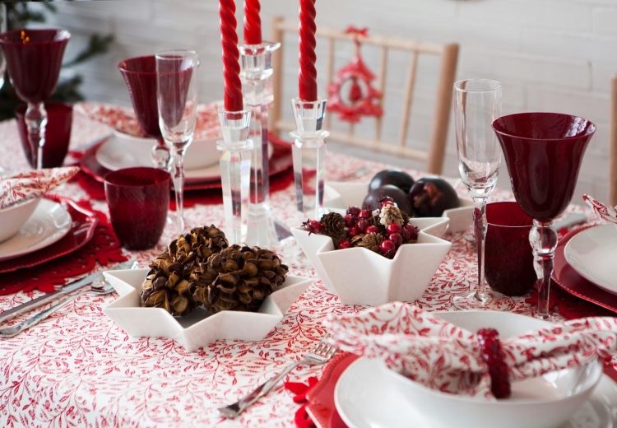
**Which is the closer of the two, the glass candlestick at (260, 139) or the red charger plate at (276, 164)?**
glass candlestick

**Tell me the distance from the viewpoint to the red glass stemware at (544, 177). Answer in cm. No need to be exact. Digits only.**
103

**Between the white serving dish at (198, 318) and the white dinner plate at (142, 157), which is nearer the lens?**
white serving dish

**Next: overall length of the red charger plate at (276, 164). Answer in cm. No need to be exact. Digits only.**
30

